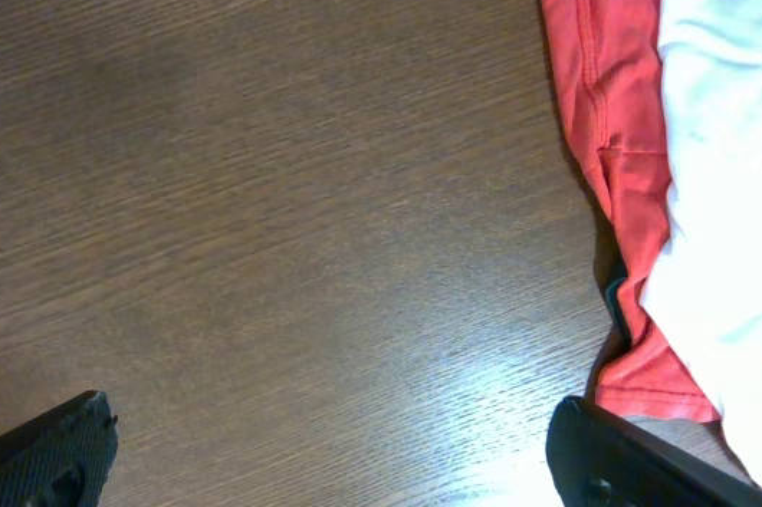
The forward distance from the fingertips along the tool axis to the red garment at pixel 601,20 is 178 mm.
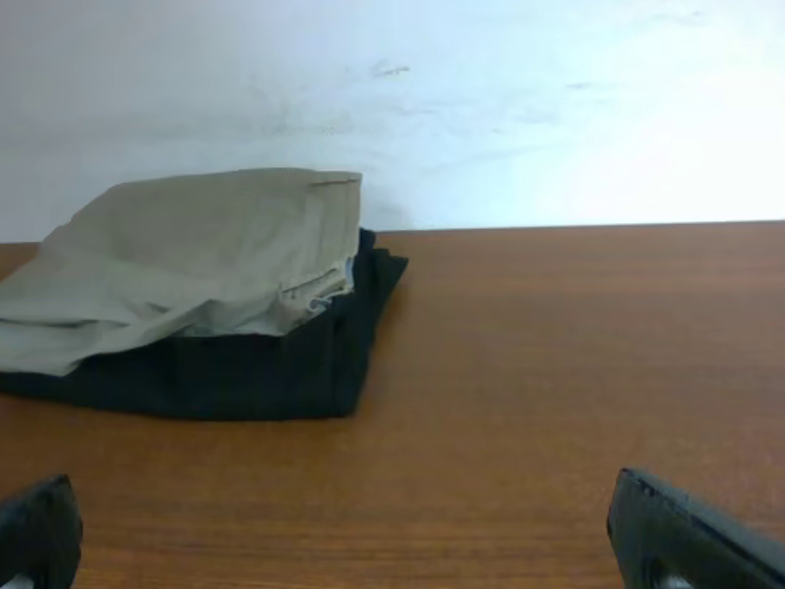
The forward distance from the fingertips along the tool axis to the white garment at pixel 208,254 is 370 mm.
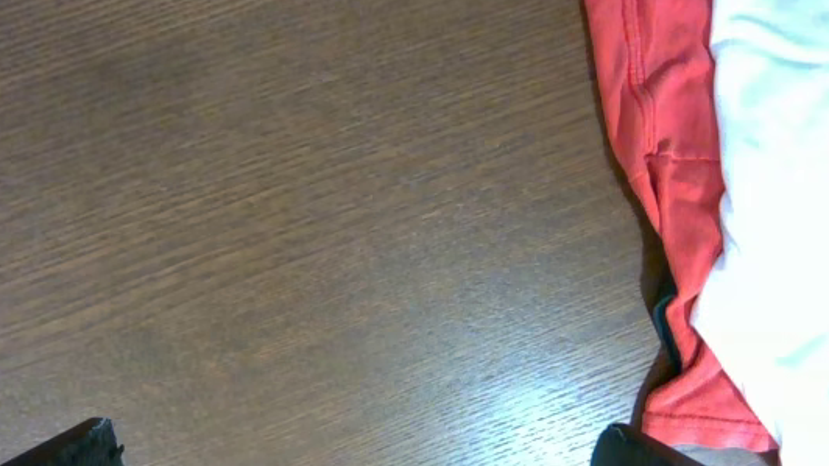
The forward distance from the fingertips along the tool axis to the red garment at pixel 649,16 is 178 mm.
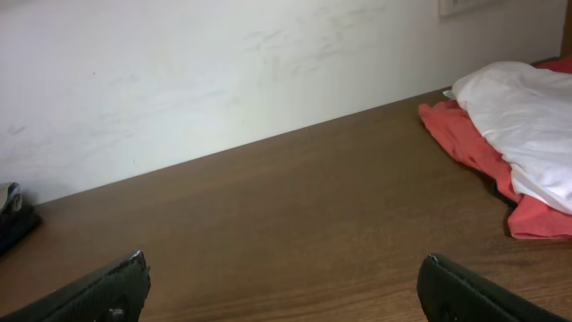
The forward distance from the fingertips along the tool axis to the red garment at pixel 537,222 is 150 mm.
